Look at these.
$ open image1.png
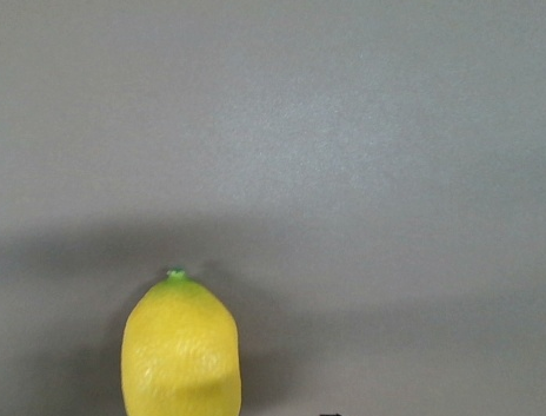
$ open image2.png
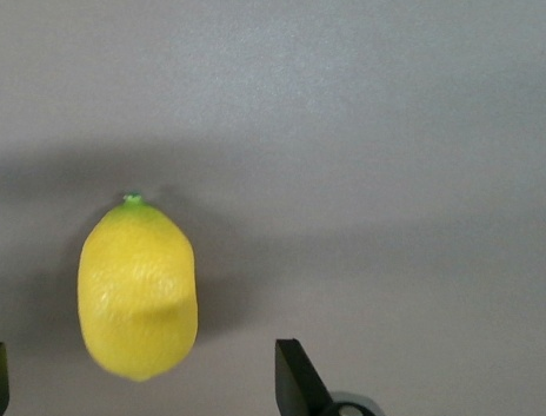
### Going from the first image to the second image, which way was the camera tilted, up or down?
Down.

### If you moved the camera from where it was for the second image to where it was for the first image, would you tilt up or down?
Up.

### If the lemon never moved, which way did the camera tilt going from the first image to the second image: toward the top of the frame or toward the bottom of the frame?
Toward the bottom of the frame.

